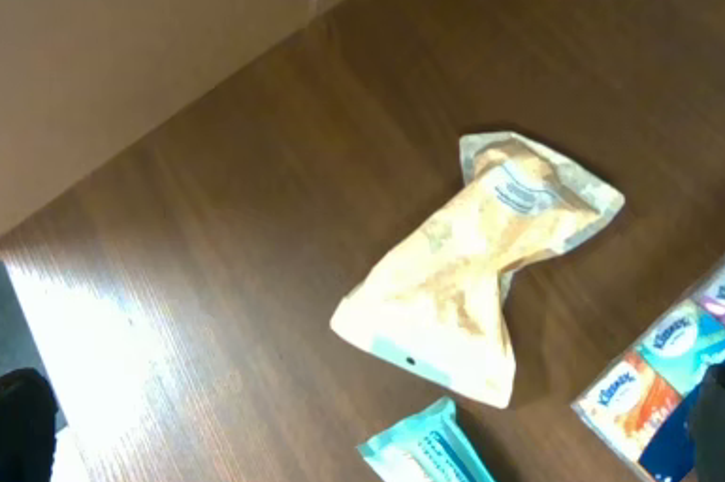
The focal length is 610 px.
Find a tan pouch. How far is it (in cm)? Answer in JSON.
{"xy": [418, 317], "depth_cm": 46.8}
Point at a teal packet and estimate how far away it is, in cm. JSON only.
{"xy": [422, 458], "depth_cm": 41.6}
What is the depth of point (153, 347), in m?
0.52
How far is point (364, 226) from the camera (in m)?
0.53
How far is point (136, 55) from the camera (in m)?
0.53
